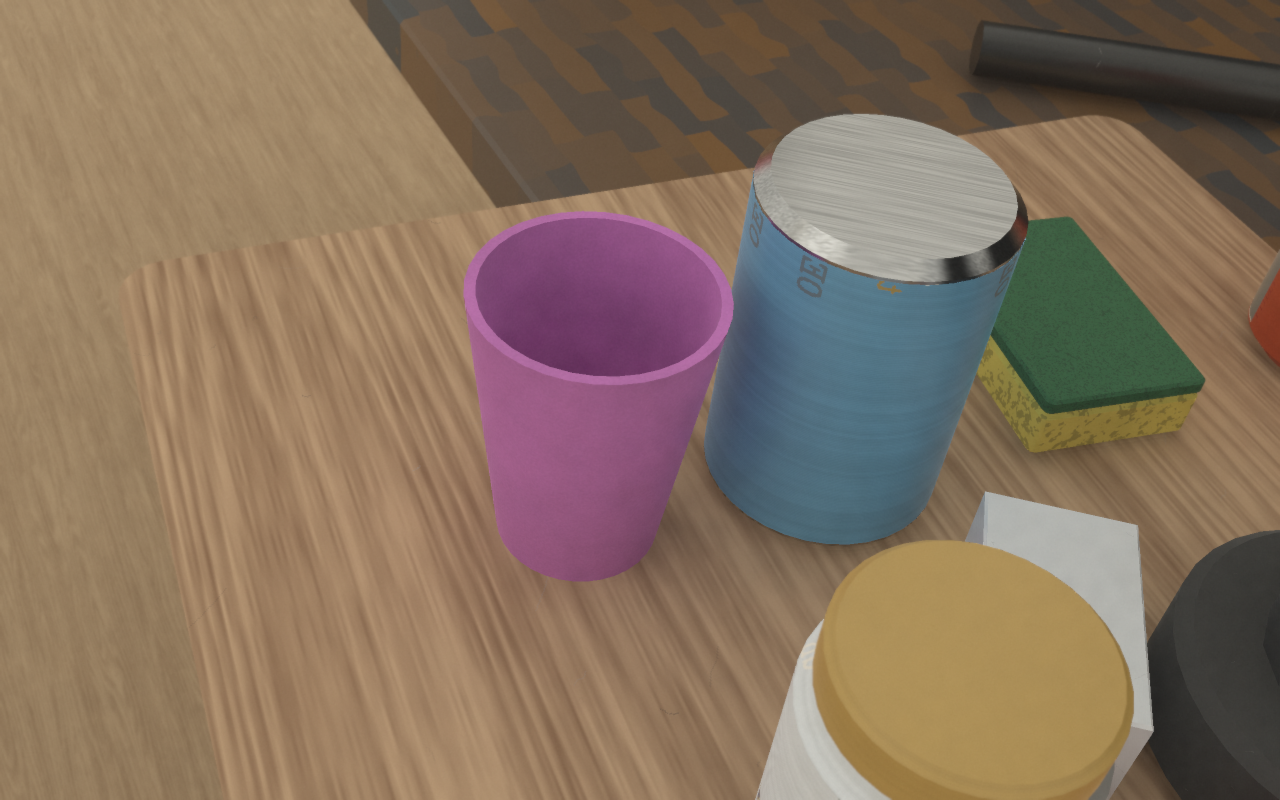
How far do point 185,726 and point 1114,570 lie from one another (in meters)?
1.172

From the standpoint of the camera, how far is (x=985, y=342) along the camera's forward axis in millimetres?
372

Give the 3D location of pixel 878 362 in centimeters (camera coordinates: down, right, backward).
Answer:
(-1.0, 6.2, -35.4)

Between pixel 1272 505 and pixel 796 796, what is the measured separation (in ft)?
0.835

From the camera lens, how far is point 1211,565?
0.373m

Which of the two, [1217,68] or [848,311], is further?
[1217,68]

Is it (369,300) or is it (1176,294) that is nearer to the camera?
(369,300)

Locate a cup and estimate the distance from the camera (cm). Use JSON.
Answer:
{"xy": [582, 431], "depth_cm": 33.7}

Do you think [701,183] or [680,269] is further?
[701,183]

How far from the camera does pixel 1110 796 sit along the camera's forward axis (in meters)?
0.350

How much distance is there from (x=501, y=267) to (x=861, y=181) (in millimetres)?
98

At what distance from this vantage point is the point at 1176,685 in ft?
1.158

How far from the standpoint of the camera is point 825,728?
255 millimetres

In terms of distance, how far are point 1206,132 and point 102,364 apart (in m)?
1.432

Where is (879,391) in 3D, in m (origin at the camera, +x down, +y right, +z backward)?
(-0.002, 0.064, -0.361)

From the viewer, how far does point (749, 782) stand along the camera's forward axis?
1.148ft

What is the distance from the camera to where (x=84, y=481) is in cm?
155.8

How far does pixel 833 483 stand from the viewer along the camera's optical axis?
0.387 m
